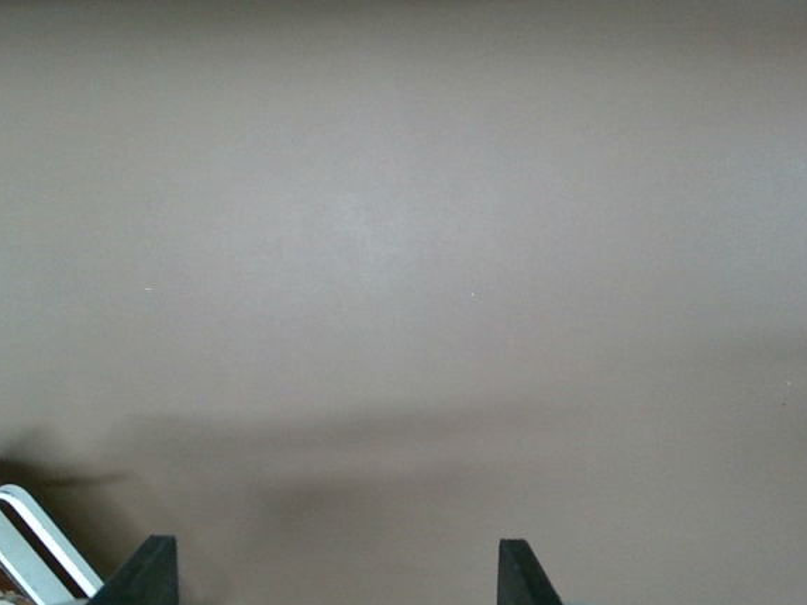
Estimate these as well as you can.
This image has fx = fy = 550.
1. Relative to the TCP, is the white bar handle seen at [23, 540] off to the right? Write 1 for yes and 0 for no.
0
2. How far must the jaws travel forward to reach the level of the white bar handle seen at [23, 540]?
approx. 9in
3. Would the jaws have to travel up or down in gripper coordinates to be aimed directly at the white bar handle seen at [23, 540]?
down
